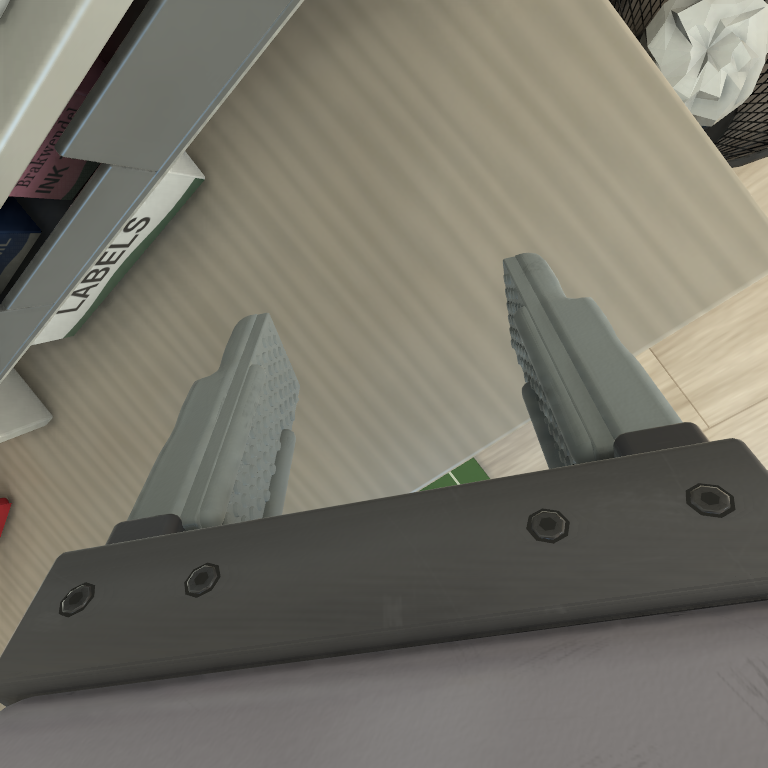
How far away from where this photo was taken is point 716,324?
0.87 m

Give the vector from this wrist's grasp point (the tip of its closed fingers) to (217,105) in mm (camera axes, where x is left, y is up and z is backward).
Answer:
(64, 85, -37)

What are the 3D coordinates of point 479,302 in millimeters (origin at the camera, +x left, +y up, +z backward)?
(-45, 39, -245)

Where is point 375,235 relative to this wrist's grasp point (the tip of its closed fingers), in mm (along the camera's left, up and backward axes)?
(7, 55, -98)

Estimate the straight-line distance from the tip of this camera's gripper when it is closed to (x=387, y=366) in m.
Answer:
0.12

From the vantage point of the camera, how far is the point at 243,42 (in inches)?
6.47

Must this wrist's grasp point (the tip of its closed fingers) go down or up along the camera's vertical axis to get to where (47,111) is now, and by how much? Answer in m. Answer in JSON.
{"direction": "up", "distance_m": 0.055}

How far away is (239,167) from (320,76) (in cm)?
5.9

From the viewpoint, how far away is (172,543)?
7.2 centimetres

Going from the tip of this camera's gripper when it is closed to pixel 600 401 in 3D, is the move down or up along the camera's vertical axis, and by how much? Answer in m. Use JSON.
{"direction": "down", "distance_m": 0.020}

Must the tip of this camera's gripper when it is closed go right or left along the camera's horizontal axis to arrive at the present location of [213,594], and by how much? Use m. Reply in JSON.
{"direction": "left", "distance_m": 0.024}

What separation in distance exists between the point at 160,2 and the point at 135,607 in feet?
0.48

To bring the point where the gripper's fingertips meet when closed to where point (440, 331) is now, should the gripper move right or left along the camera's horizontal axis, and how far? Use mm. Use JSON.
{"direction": "right", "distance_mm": 25}

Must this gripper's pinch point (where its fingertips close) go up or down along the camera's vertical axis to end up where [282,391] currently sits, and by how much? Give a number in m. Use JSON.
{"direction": "down", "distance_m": 0.019}

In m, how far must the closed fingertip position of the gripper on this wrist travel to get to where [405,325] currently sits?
0.11

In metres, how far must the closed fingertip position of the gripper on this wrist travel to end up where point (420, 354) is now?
0.11

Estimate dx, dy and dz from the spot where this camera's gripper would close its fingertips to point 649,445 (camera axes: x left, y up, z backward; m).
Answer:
(-0.036, -0.026, 0.077)

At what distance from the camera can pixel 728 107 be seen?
59.2 cm

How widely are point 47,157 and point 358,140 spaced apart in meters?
0.13

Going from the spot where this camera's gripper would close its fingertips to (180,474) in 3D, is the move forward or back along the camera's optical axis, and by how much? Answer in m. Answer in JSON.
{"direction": "back", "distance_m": 0.055}
